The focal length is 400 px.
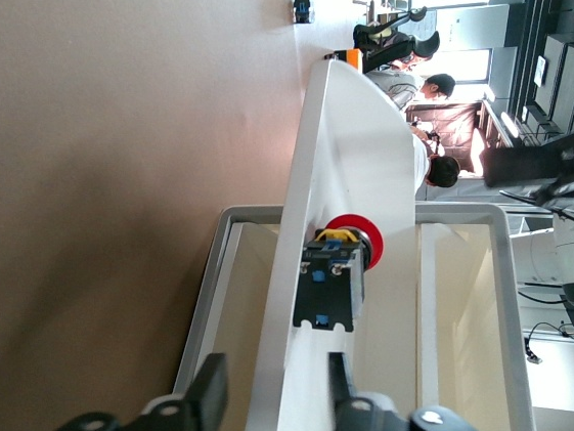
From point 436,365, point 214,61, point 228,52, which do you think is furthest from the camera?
point 228,52

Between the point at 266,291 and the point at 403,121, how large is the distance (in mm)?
266

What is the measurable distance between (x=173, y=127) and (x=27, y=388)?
219 mm

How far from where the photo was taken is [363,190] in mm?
324

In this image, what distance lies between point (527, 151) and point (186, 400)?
0.934 ft

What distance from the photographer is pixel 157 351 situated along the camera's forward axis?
0.331 m

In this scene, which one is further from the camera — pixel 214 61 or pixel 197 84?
pixel 214 61

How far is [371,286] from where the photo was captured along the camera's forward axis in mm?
342

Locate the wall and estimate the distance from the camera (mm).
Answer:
[350, 139], 291 mm

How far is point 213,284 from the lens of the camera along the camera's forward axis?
0.397 metres

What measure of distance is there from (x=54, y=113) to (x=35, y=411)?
16.8 centimetres

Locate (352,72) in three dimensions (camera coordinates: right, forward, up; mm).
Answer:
(41, 249, 90)

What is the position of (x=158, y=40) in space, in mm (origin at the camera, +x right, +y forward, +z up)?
(-104, 325, 141)

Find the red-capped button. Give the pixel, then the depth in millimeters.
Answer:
(337, 270), 189 millimeters

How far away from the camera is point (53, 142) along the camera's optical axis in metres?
0.232

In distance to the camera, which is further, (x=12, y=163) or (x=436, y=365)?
(x=436, y=365)

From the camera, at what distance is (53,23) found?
231 millimetres

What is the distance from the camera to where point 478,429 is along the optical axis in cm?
36.2

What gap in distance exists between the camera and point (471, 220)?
378mm
